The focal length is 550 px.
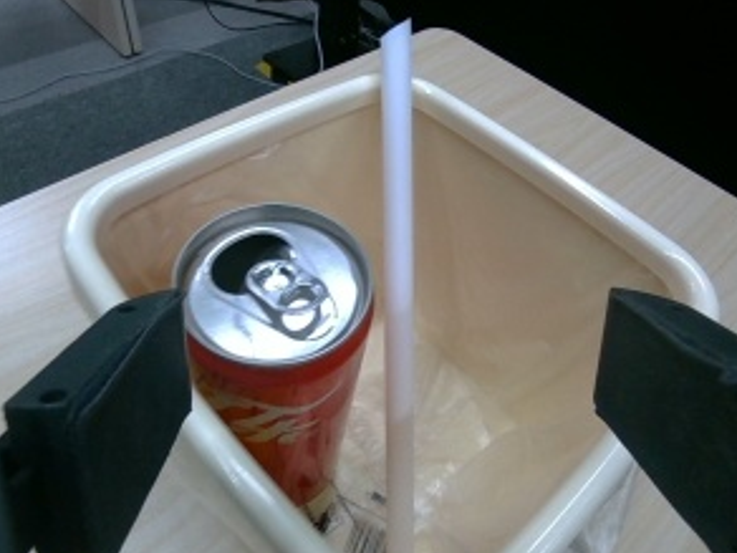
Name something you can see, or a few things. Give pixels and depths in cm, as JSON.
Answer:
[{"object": "straw", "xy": [397, 294], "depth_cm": 22.1}, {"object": "can", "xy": [276, 347], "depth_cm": 13.8}]

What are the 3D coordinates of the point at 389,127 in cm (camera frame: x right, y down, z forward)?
(0.8, -5.9, 21.8)

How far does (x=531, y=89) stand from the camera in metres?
0.504

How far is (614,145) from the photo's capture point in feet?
1.523

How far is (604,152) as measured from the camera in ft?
1.497

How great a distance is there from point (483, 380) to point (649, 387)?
215 mm

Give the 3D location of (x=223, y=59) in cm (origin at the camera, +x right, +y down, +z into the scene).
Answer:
(-43.0, -64.2, 161.3)

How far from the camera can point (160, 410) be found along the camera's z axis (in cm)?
8.4

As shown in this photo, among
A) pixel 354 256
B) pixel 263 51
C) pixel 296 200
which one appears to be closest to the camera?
pixel 354 256

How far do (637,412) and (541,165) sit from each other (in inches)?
5.27

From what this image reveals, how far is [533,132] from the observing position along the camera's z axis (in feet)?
1.519

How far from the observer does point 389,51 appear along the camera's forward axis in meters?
0.218

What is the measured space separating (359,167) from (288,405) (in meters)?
0.128

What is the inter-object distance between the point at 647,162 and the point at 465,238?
0.934 feet

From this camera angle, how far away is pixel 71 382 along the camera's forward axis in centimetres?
6.6

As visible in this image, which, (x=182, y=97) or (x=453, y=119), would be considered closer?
(x=453, y=119)

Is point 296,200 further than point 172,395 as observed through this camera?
Yes

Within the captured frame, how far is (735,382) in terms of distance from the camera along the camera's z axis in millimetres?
68
